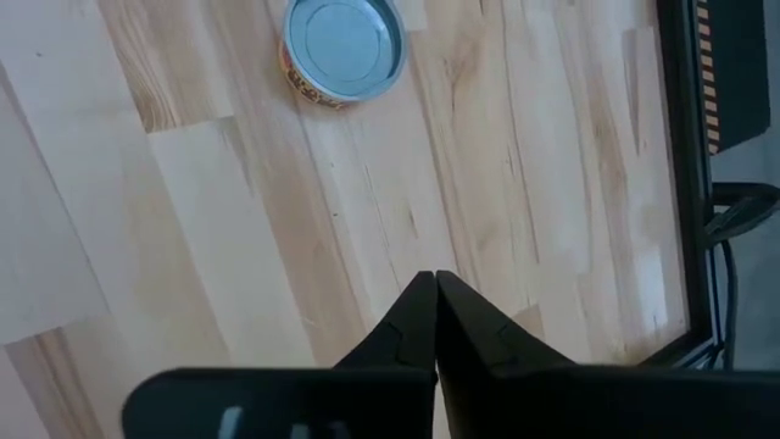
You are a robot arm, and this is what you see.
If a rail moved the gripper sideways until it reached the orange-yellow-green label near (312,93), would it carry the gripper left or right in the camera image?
Left
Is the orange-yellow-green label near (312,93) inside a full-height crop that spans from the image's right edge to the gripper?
No
